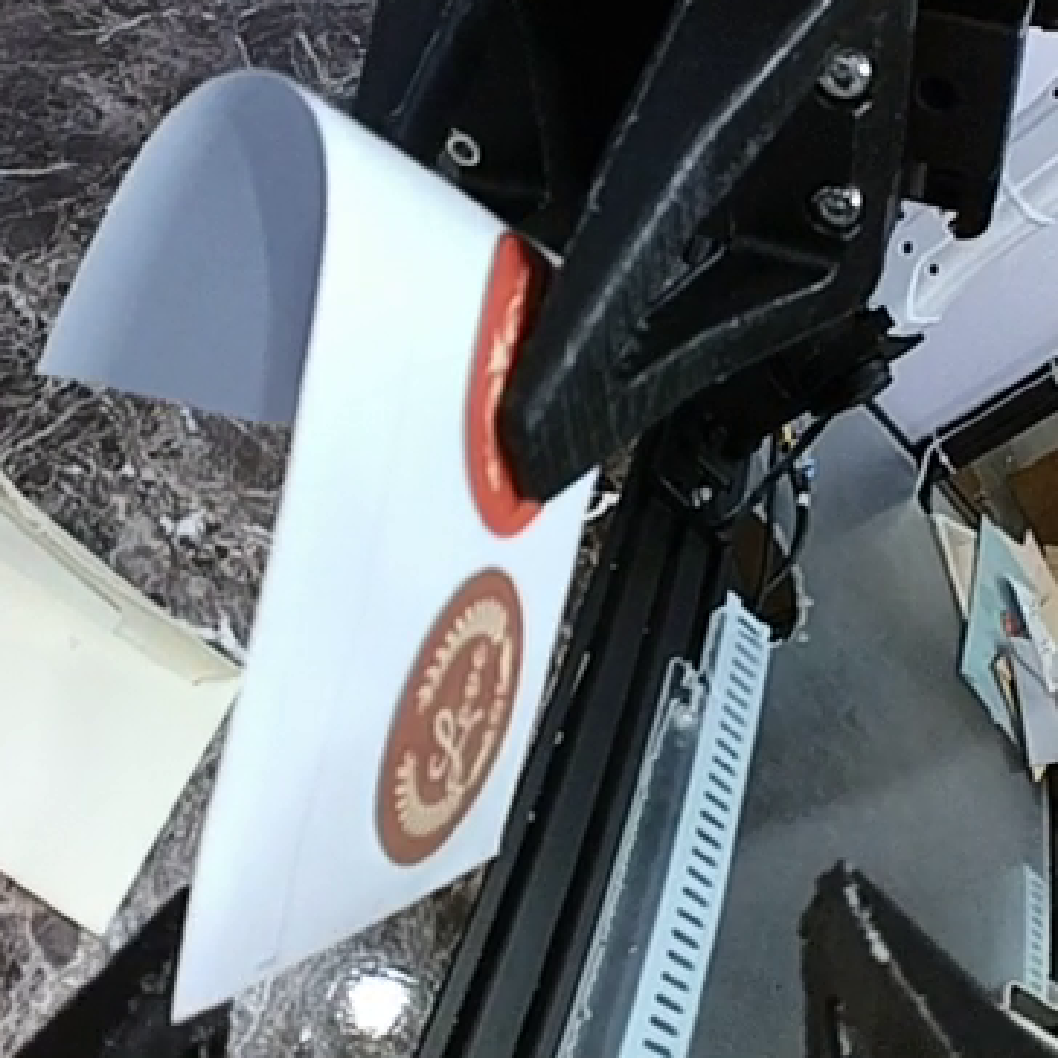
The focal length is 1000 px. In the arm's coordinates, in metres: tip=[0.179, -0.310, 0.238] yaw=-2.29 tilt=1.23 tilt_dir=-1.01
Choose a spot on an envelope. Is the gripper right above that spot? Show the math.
Envelope: at (248, 225)
Spot straight below the gripper: (13, 997)
Error right in the image ~ -0.050 m, ignoring height (the point only appears right of the landing spot because of the viewpoint)
Error up in the image ~ 0.048 m
Image right, in the arm's axes = (cos(yaw), sin(yaw)) = (cos(-2.29), sin(-2.29)) = (-0.659, -0.752)
Image up, in the arm's axes = (-sin(yaw), cos(yaw)) = (0.752, -0.659)
Move = error right * image right + error up * image up = -0.050 * (-0.659, -0.752) + 0.048 * (0.752, -0.659) = (0.069, 0.006) m
Target = tip + move = (0.179, -0.310) + (0.069, 0.006) = (0.248, -0.304) m
Distance to move = sqrt(0.069**2 + 0.006**2) = 0.069 m
Lined up (within 0.02 m)? 0.069 >= 0.02, so no
